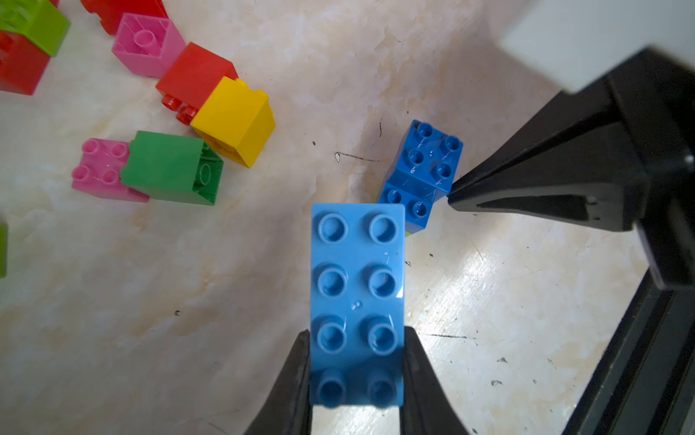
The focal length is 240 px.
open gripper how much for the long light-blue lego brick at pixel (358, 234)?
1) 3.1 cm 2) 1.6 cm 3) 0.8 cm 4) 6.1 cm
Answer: 1)
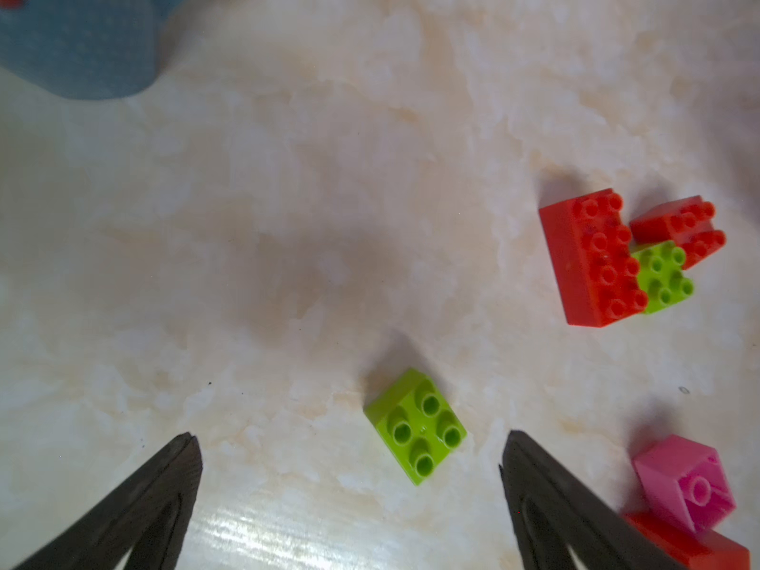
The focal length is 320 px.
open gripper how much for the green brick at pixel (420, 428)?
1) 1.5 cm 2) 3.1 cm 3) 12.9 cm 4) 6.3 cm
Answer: 2)
